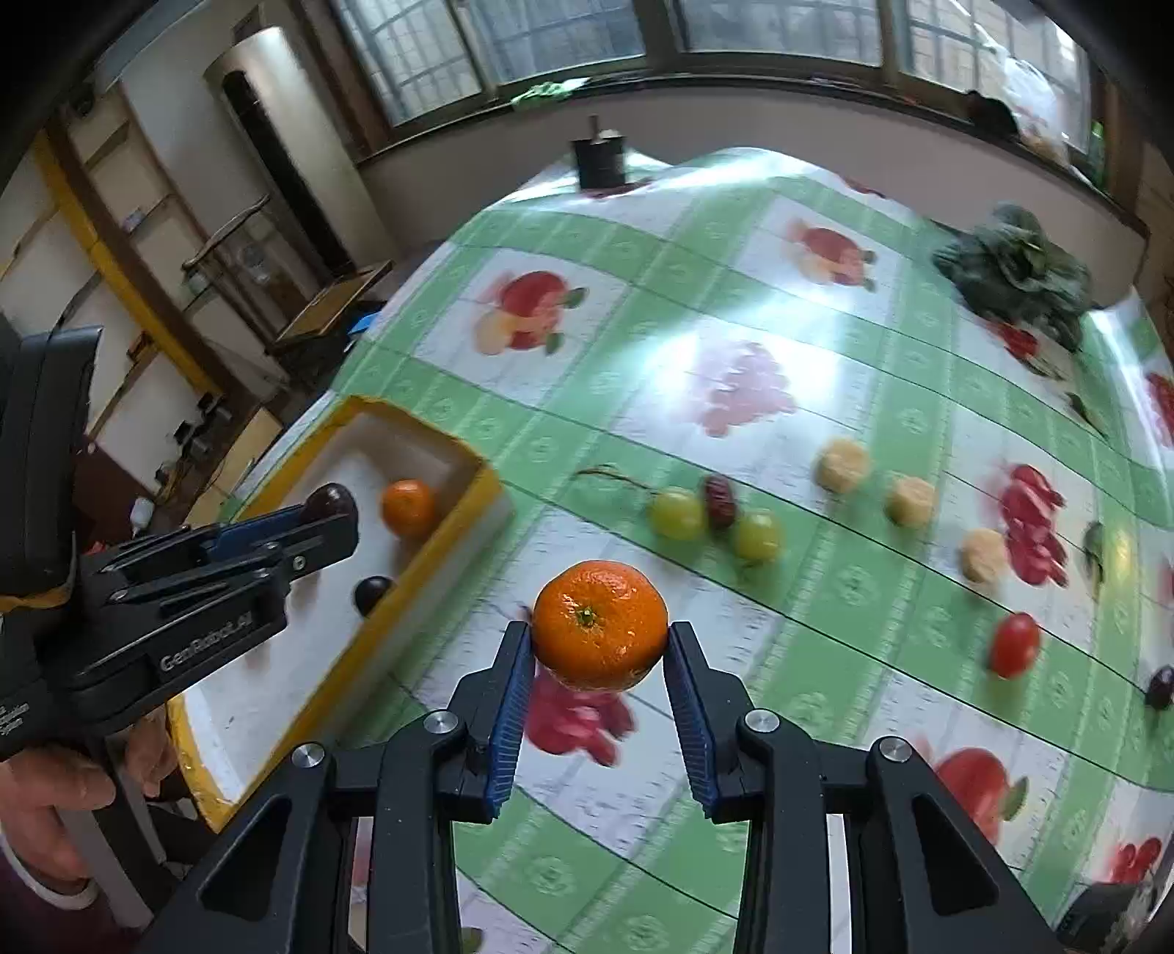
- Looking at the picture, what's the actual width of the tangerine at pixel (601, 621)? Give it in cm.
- 3.4 cm.
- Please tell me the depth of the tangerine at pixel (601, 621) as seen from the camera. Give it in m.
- 0.107 m.
